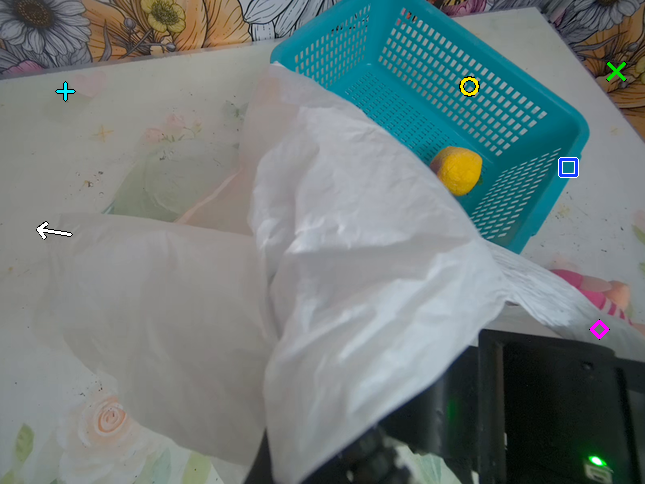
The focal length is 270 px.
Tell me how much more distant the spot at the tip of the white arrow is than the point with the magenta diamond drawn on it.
Just about 17.3 cm.
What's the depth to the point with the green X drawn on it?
The point with the green X drawn on it sits about 62.6 cm away.
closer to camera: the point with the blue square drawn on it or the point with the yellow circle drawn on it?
The point with the blue square drawn on it.
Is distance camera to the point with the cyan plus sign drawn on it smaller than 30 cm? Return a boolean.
false
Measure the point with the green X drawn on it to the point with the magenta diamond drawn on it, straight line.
79.1 cm or so.
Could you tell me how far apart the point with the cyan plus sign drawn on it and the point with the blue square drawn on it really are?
They're about 69.4 cm apart.
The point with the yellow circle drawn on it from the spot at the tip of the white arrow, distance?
Somewhere around 62.5 cm.
